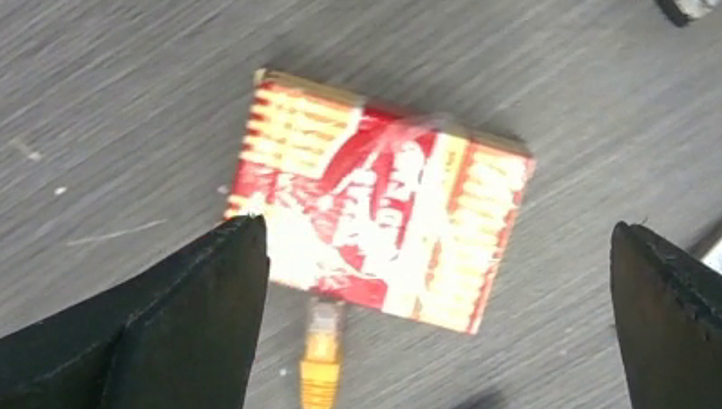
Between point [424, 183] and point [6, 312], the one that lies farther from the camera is point [6, 312].
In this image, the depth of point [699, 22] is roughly 24.8 cm.
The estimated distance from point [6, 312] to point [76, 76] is 9.2 cm.
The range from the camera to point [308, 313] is 26.6 cm.
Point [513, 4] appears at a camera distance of 25.0 cm.
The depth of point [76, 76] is 26.9 cm.
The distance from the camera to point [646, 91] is 25.7 cm.
